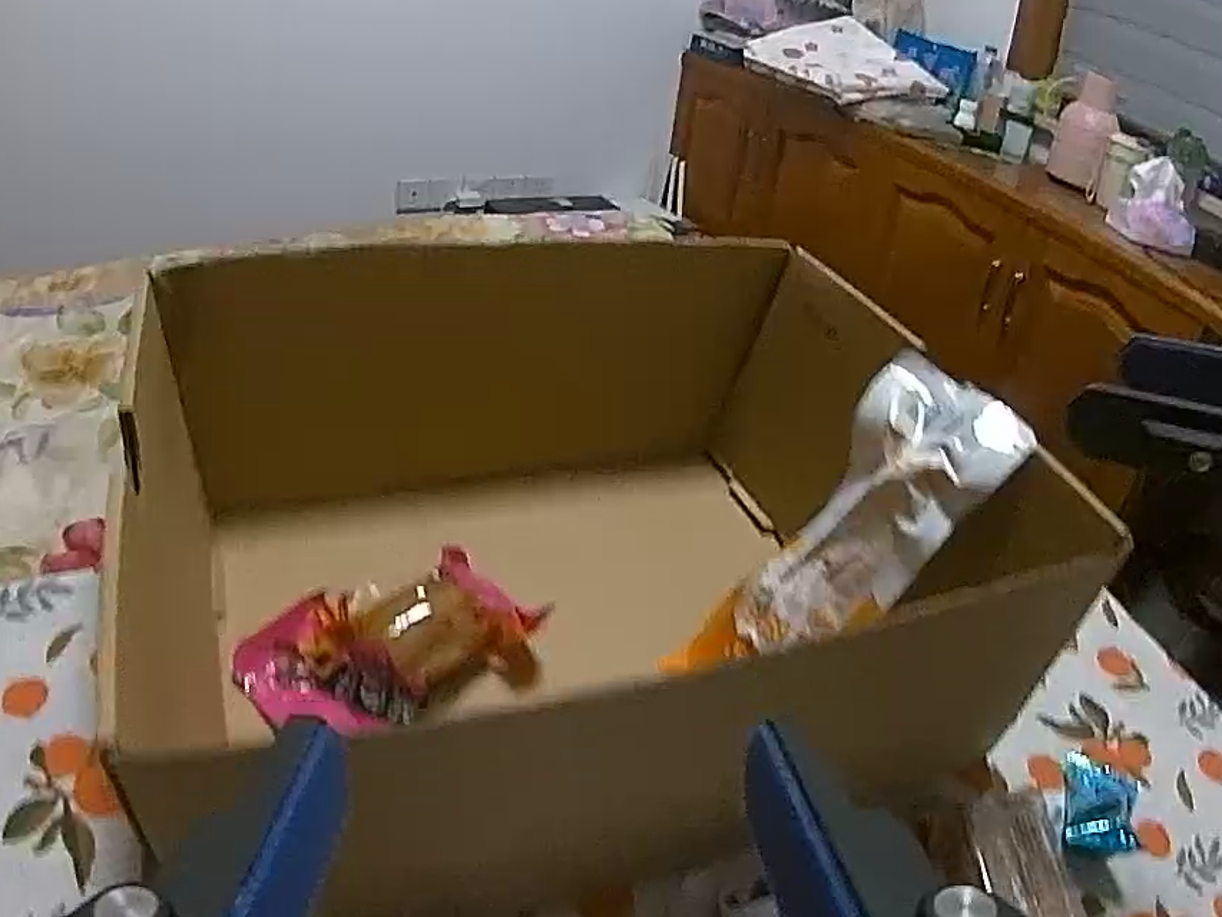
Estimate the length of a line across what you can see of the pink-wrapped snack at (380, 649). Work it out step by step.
Real span ≈ 10.6 cm
Endpoints: (247, 694), (516, 604)
Span in pixels = √((516 − 247)² + (694 − 604)²) = 284 px
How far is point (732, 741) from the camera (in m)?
0.216
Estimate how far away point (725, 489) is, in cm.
44.5
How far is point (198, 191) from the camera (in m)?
1.813
